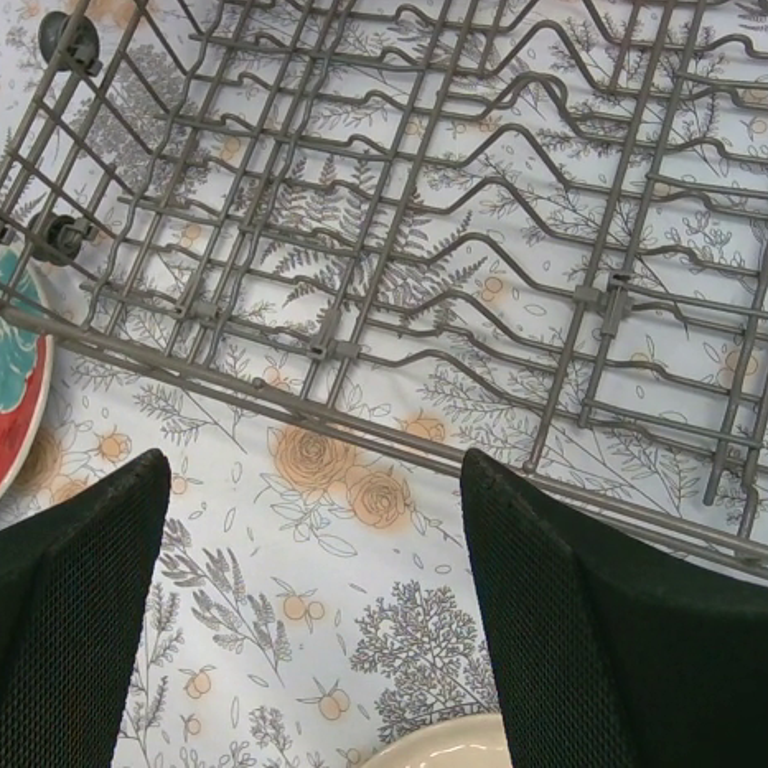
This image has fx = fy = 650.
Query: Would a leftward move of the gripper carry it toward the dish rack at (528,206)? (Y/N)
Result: N
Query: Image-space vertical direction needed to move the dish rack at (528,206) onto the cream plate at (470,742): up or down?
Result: Down
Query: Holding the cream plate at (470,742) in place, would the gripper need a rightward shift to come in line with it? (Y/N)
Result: Y
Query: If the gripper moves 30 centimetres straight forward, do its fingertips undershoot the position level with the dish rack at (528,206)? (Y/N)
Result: N
